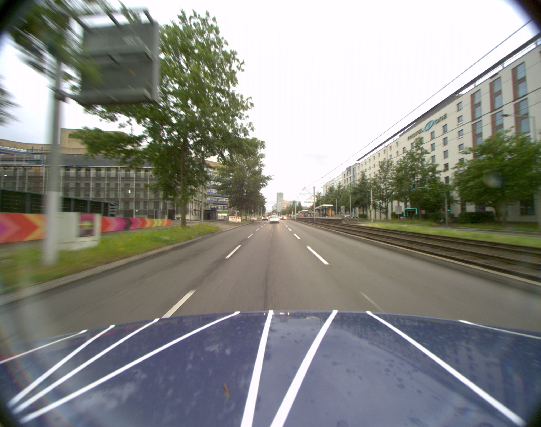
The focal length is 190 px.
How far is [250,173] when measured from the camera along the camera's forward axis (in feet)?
131

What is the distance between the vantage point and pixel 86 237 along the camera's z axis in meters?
7.29

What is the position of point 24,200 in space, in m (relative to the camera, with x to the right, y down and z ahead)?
(-17.71, -1.08, 13.61)

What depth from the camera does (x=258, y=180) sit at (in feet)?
118

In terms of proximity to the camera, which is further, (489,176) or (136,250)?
(489,176)

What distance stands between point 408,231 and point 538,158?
1450 centimetres

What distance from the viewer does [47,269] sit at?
506 centimetres

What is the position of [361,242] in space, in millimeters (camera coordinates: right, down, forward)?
(4650, 1399, 9802)

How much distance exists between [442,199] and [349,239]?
31748 mm

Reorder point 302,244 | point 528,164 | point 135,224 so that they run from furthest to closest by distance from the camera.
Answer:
point 528,164 → point 135,224 → point 302,244

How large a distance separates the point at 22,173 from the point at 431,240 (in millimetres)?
62105

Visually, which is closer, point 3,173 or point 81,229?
point 81,229

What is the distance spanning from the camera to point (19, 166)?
34762 millimetres

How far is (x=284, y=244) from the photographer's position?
10.4 meters

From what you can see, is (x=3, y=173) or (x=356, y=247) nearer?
(x=356, y=247)

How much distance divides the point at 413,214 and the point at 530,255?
44.7 metres

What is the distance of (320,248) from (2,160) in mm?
58289

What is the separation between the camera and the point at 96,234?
770 cm

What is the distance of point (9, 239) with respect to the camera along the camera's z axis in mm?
8565

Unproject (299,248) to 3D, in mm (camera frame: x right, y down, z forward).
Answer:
(1312, 1561, 8991)

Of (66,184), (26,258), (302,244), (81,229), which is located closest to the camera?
(26,258)

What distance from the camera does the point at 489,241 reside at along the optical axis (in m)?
10.4

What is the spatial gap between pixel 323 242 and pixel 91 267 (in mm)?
9660
